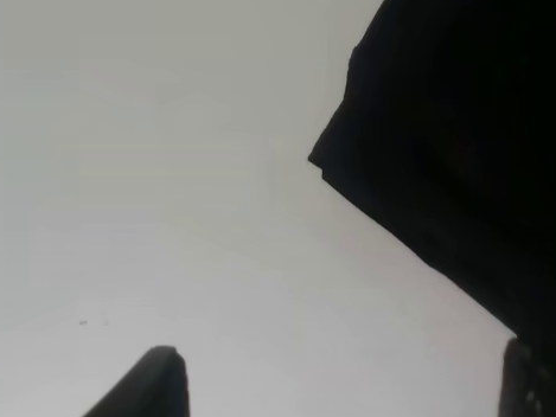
Say the depth of the surface at column 410, row 322. Answer in mm. Reply in plain English.
=> Approximately 249 mm.
Estimate the camera's range to the surface at column 251, row 97. Answer in mm. Reply in plain English.
=> Roughly 264 mm.
I'd like to know the distance between the surface at column 173, row 175 and the surface at column 25, row 147. Answer in mm. Reply in plain English.
=> I get 63 mm.
Judging from the image, how far is the surface at column 304, row 233 from the surface at column 410, row 322 (mm)? Reply in plain English.
=> approx 48 mm
Quick check: how far is the surface at column 208, row 416 from the surface at column 65, row 152 (mm)? Reply in plain English.
=> Close to 114 mm.
